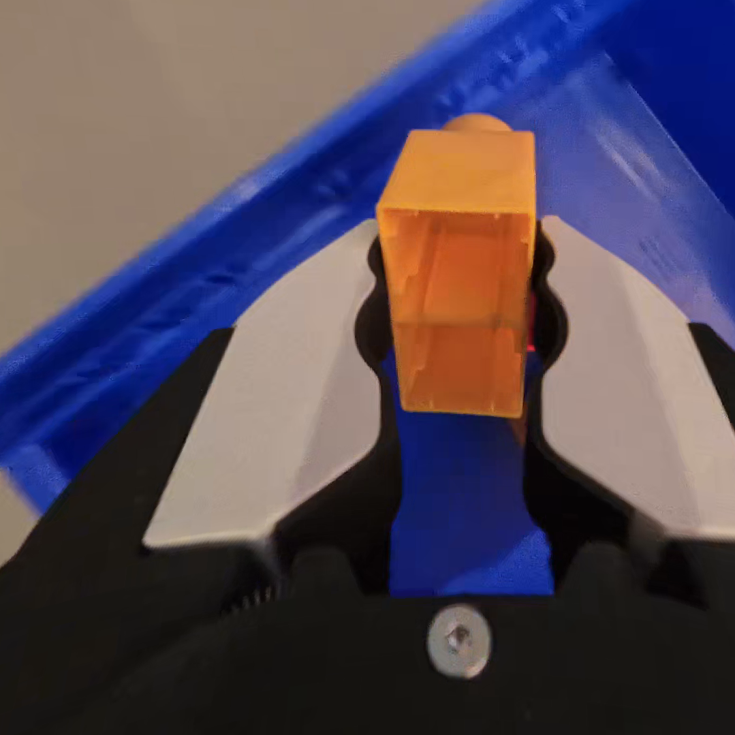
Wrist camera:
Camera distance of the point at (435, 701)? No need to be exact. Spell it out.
Fifty-three millimetres.
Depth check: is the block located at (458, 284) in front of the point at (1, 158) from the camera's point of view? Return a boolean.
True
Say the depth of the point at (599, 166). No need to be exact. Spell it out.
Two hundred twenty millimetres.
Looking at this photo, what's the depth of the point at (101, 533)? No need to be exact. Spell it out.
Seventy-five millimetres.
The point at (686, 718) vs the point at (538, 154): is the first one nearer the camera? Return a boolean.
True
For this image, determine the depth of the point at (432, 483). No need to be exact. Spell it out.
Two hundred fifty-six millimetres.
